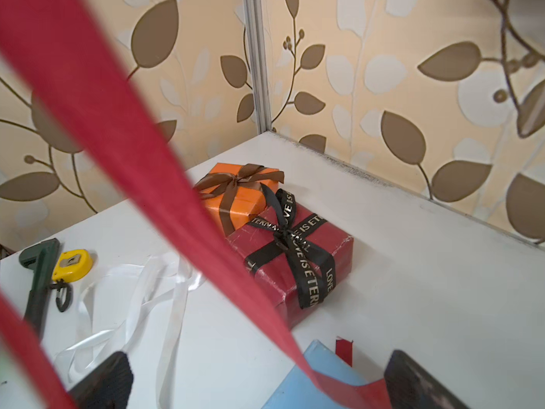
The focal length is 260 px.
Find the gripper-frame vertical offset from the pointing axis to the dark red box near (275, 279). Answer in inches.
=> Down: 4.5 inches.
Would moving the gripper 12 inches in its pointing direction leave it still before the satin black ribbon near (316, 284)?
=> No.
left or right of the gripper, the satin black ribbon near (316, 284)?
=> Right.
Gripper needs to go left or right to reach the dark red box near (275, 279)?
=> Right.
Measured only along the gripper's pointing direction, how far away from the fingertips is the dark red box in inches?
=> Approximately 7.5 inches.
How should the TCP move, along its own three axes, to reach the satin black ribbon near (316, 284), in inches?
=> Right: 2.7 inches, down: 4.1 inches and forward: 6.7 inches.
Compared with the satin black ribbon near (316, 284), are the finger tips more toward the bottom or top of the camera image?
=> Bottom.
